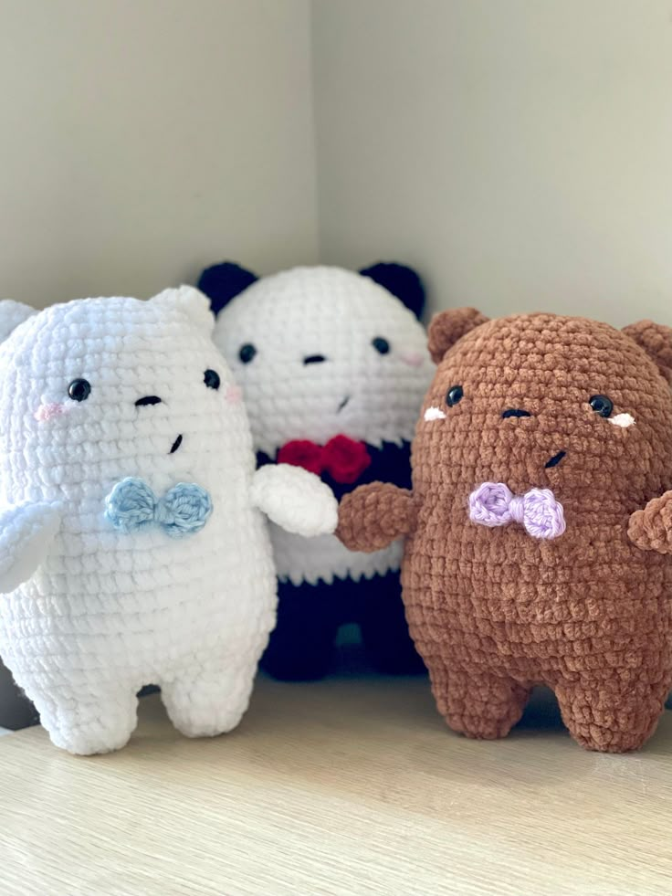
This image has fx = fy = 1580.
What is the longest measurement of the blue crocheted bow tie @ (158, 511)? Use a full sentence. The actual length of the blue crocheted bow tie @ (158, 511) is close to 54 millimeters.
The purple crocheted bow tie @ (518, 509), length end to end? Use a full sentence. The true length of the purple crocheted bow tie @ (518, 509), not its pixel size, is 49 millimeters.
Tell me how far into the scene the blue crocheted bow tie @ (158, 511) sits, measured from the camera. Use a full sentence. Seen from the camera, the blue crocheted bow tie @ (158, 511) lies at a depth of 799 millimeters.
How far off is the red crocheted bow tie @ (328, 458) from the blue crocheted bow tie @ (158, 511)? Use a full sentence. The blue crocheted bow tie @ (158, 511) and the red crocheted bow tie @ (328, 458) sit about 126 millimeters from each other.
